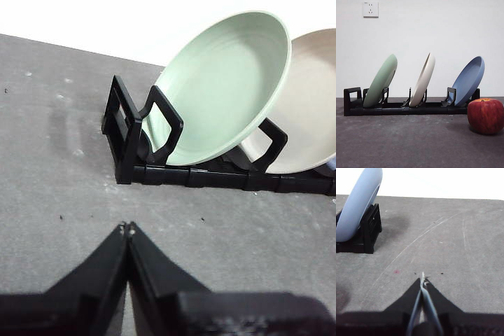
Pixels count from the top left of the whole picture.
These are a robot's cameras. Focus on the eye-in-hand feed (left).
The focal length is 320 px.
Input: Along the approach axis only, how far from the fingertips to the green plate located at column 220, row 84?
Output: 11.1 inches along the approach axis.
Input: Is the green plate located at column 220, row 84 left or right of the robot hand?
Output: Confirmed: right.
